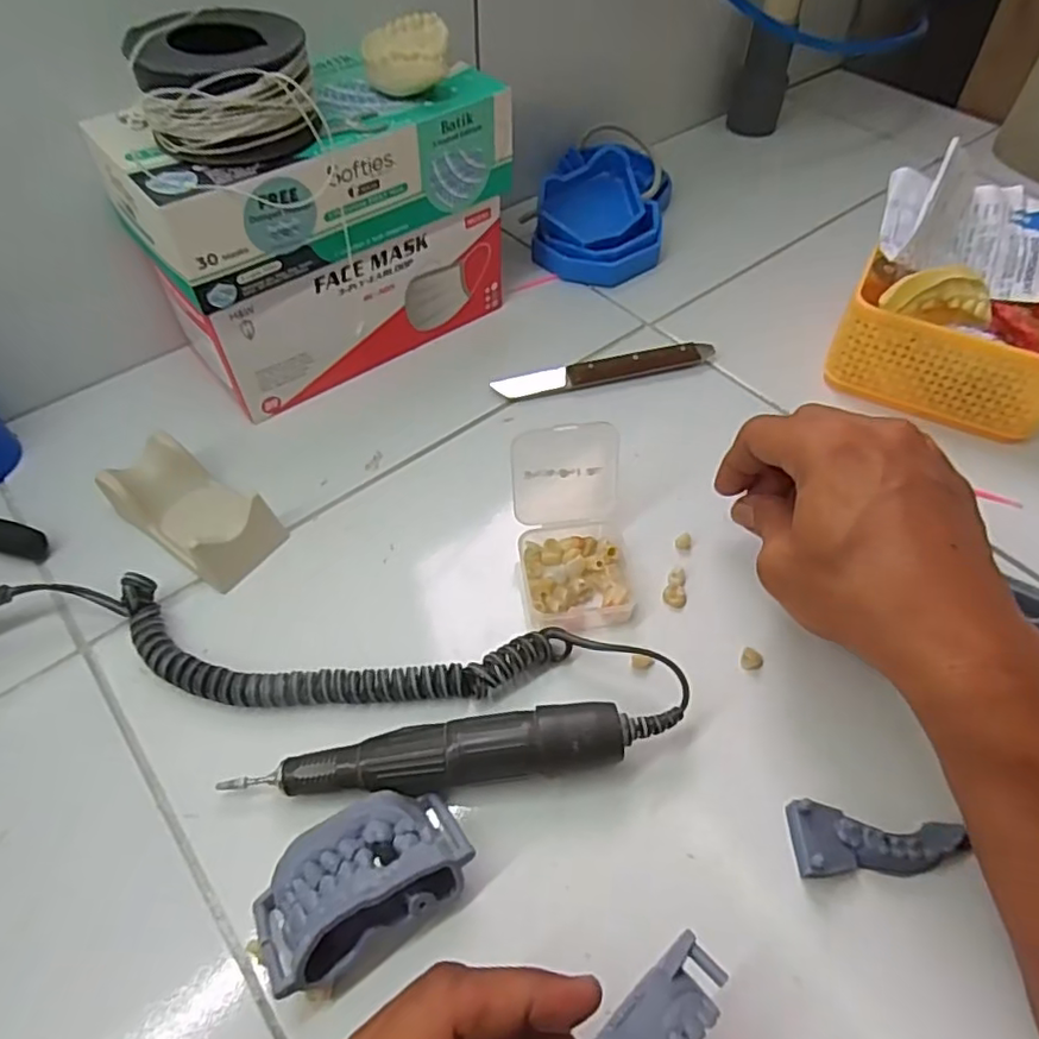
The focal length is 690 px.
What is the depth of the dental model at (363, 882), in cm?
26.6
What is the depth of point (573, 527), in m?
0.320
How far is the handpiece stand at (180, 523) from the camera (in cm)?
37.4
